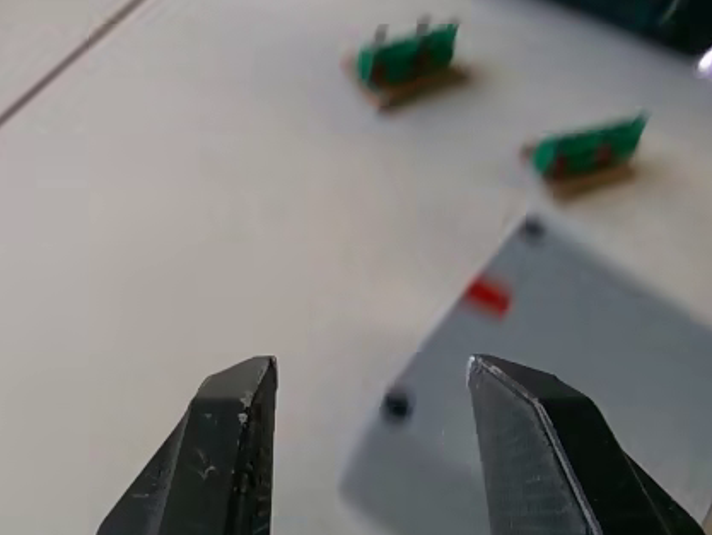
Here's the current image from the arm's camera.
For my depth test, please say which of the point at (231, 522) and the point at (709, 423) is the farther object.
The point at (709, 423)
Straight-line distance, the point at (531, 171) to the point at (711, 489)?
About 6.1 in
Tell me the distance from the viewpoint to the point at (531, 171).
About 11.0 in
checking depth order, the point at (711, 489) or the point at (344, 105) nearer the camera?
The point at (711, 489)
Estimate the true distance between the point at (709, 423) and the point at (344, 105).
About 7.2 in
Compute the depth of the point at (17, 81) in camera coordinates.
About 10.3 in
